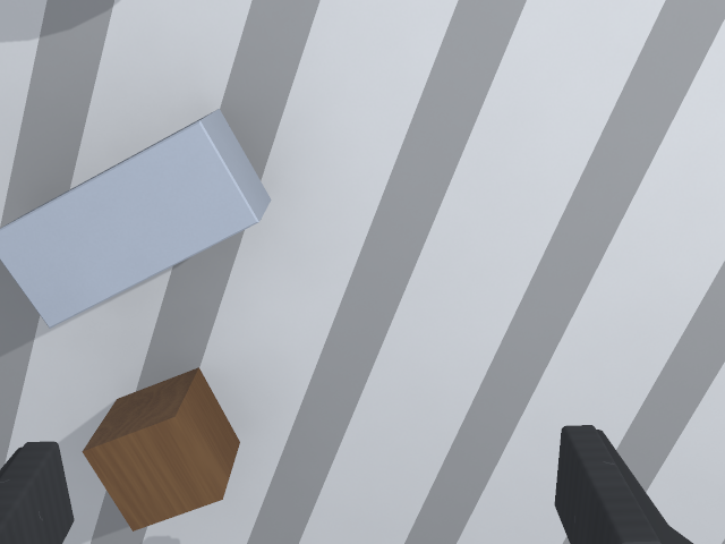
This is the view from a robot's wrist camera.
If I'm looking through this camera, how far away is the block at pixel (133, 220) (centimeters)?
20.9cm
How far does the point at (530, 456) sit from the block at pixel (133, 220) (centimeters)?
16.5cm
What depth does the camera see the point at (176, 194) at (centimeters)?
20.7cm
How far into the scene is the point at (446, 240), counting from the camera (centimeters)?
24.0cm
